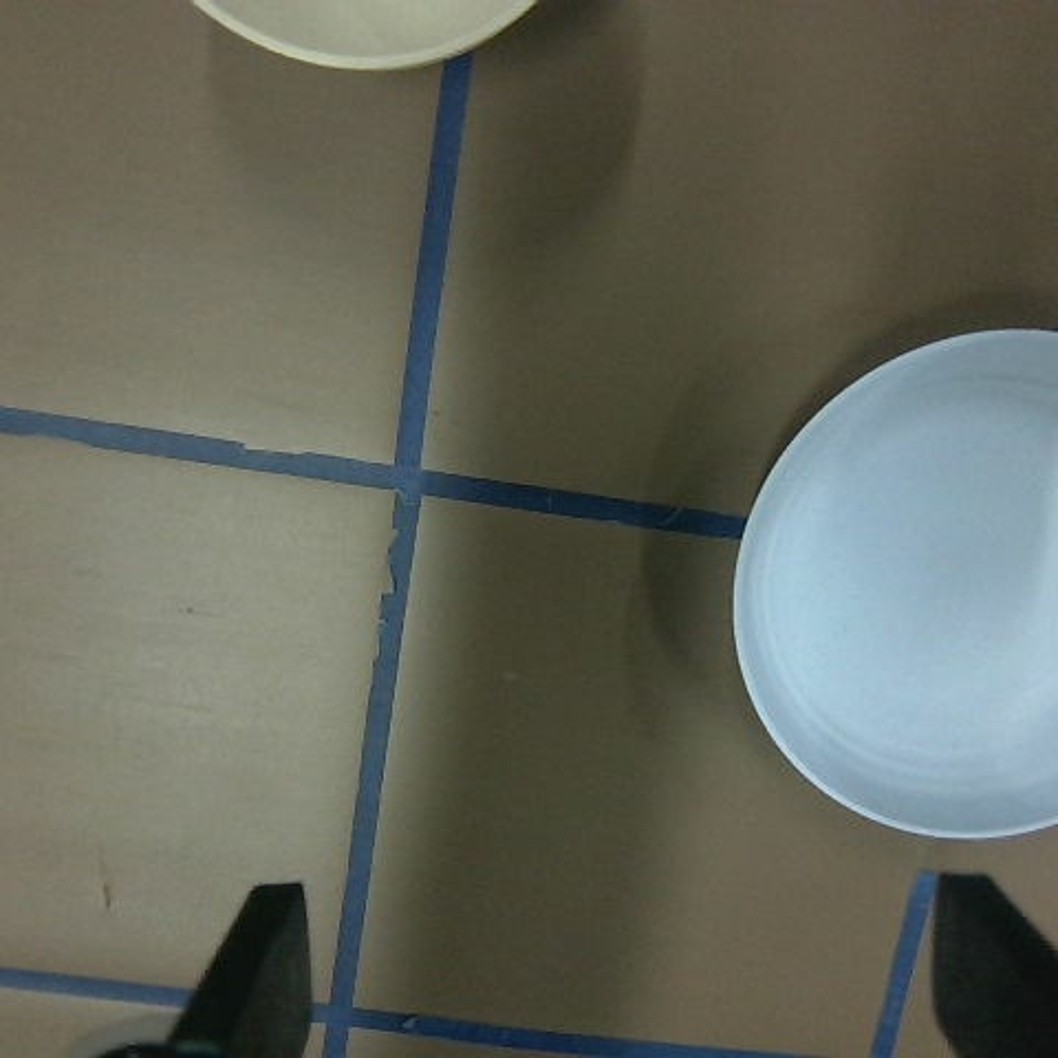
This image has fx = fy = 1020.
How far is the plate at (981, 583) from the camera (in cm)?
40.4
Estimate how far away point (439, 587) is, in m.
0.41
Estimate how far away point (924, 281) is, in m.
0.39
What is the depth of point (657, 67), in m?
0.37
